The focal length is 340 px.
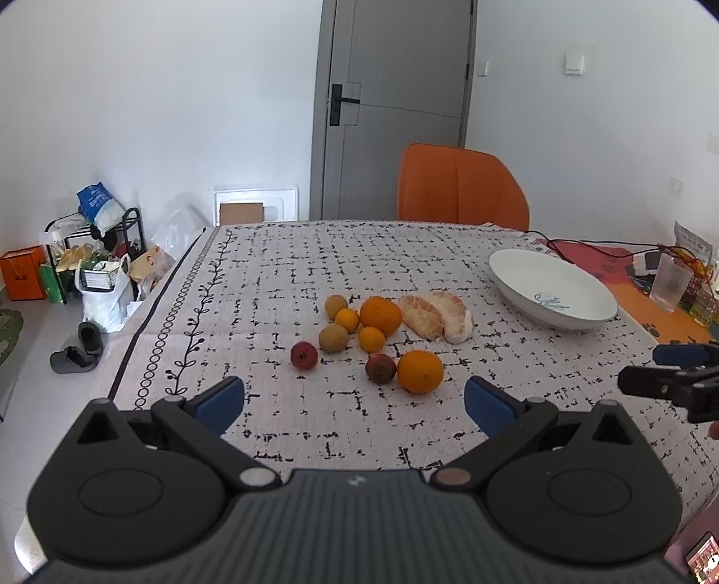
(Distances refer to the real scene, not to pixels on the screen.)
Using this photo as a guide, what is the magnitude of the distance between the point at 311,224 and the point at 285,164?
123.4 centimetres

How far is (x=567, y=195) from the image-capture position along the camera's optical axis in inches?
42.37

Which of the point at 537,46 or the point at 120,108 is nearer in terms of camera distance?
the point at 537,46

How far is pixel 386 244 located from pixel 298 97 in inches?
54.76

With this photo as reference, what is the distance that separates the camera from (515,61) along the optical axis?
3.846 ft

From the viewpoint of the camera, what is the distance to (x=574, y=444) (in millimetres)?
62

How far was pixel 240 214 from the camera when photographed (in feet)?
5.555

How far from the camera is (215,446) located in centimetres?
6.7

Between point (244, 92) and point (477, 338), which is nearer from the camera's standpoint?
point (477, 338)

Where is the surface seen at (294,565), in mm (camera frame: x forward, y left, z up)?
(37, 9, -39)

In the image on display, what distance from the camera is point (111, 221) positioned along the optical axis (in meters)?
1.394

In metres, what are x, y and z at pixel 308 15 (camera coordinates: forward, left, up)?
(1.252, 0.251, 1.473)

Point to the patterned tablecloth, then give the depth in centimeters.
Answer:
(279, 270), 44.7 centimeters

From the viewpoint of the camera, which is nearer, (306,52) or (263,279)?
(263,279)

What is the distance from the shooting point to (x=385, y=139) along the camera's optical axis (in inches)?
66.54

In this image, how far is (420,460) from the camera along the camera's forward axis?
21.4 centimetres

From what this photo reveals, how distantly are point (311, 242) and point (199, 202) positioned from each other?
57.16 inches

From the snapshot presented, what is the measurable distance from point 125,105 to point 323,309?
1.853 metres
